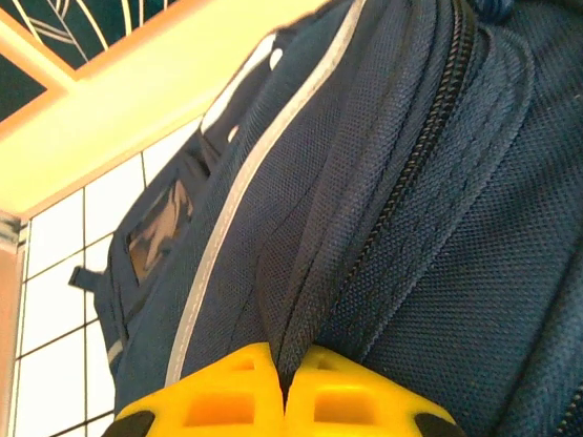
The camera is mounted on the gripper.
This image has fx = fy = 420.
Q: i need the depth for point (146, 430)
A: 5.9 cm
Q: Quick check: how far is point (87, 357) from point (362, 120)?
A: 43.7 cm
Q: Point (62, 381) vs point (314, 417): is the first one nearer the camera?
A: no
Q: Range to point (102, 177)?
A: 54.4 cm
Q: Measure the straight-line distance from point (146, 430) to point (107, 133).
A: 54.8 cm
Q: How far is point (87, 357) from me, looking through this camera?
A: 42.6 cm
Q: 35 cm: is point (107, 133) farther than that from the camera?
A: yes
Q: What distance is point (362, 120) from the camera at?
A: 9.3 cm
